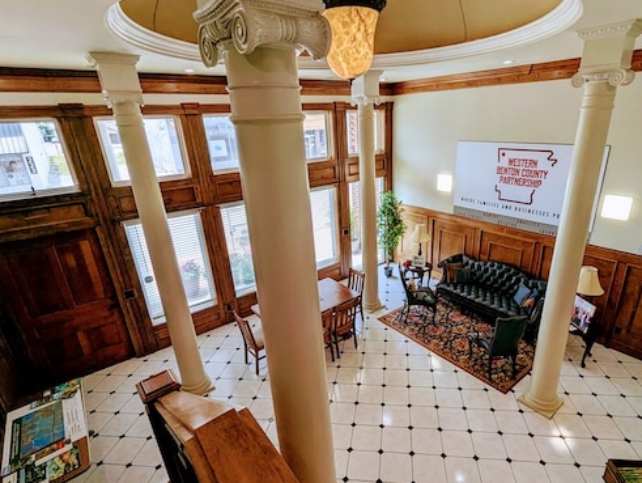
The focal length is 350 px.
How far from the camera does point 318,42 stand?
1.27 m

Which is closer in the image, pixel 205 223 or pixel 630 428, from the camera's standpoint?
pixel 630 428

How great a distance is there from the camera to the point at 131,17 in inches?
119

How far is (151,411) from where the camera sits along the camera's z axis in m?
2.23

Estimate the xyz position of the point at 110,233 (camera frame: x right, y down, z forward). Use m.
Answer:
(-2.73, -0.09, 4.94)

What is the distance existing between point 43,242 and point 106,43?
277 centimetres

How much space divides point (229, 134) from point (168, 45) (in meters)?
2.43

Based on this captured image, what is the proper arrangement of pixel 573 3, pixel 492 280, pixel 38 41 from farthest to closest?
pixel 492 280 > pixel 38 41 > pixel 573 3

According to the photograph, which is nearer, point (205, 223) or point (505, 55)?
point (505, 55)

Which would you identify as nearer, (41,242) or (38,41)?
(38,41)

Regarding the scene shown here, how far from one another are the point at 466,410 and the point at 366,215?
122 inches

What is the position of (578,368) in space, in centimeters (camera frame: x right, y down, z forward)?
(346, 171, 426)

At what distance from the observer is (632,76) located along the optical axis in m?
2.47

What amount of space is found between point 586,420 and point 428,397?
5.68 feet

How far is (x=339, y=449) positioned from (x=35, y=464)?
2.51 m

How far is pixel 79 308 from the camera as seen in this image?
4.91 meters

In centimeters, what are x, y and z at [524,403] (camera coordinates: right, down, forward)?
(241, 191, 380)

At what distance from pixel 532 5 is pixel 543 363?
3.52 meters

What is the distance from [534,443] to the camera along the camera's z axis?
336 centimetres

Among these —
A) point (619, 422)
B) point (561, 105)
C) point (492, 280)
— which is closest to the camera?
point (619, 422)

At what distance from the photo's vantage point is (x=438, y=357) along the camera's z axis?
477 centimetres

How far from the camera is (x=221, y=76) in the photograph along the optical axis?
5.20 meters

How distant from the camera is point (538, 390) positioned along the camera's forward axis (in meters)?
3.69
